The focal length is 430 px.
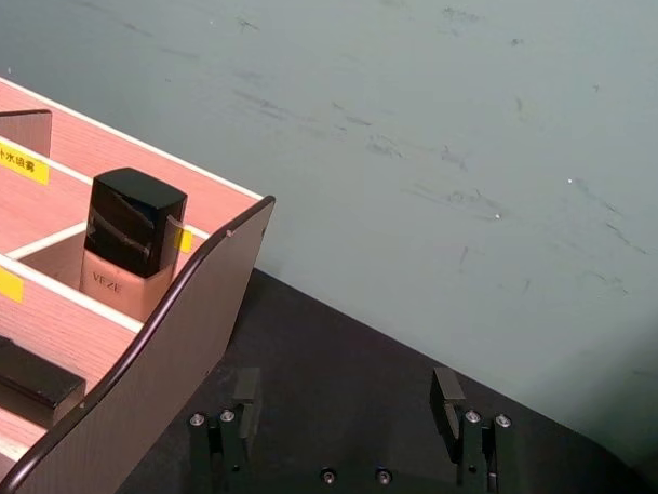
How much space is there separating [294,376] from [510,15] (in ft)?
1.072

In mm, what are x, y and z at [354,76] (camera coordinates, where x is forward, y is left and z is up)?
(374, -23, 151)

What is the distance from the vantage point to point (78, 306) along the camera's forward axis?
0.599ft

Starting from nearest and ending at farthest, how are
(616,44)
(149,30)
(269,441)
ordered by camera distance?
(269,441)
(616,44)
(149,30)

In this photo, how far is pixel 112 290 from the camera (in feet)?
0.700

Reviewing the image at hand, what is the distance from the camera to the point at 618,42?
0.311 m

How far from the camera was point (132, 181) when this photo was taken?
204 mm

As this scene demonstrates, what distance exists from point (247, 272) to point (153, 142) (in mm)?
253

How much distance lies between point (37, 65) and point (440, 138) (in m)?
0.449

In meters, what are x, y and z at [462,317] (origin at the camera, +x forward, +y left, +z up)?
(0.423, -0.133, -0.070)

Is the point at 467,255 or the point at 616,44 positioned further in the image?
the point at 467,255

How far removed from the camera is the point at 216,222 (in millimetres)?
281

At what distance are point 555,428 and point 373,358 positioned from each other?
187 millimetres

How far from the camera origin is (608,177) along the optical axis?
34.4 centimetres

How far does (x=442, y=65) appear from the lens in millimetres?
351

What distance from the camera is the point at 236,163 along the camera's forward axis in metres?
0.437

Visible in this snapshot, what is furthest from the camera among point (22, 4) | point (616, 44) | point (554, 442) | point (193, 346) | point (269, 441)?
point (22, 4)

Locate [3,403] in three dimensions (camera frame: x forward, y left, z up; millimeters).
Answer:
(185, 143, -69)

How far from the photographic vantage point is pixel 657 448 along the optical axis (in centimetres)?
41.2

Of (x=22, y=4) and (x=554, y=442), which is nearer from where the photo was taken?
(x=554, y=442)

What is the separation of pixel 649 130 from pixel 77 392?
416mm

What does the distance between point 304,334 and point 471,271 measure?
0.169 meters

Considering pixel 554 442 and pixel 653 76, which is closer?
pixel 653 76
